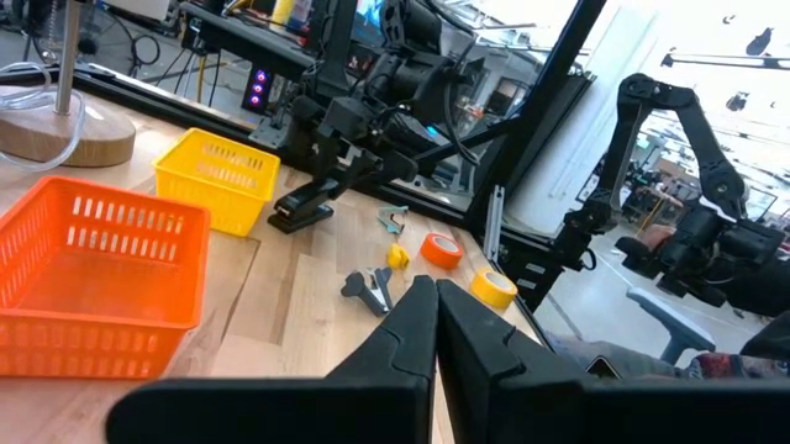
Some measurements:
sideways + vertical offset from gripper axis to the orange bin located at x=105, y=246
left: 250 mm; down: 70 mm

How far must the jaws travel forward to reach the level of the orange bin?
201 mm

